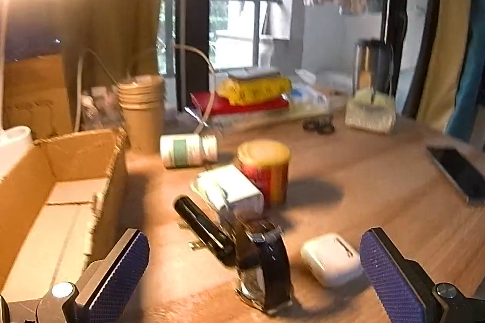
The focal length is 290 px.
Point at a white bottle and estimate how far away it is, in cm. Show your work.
Position in the image: (187, 150)
Endpoints: (160, 152), (218, 148)
Span in pixels = √((218 - 160)² + (152 - 148)²) = 58 px
True span ≈ 7.8 cm
Distance = focal length × true span / span in pixels = 290 × 7.8 / 58 = 39.0 cm
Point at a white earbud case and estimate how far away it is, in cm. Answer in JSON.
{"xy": [331, 261], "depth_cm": 21.5}
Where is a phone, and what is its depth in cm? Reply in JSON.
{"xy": [464, 173], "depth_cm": 35.5}
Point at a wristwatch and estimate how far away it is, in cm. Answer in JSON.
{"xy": [264, 274], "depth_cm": 17.8}
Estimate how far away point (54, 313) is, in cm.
5.5
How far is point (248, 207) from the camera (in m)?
0.265
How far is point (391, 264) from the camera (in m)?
0.083
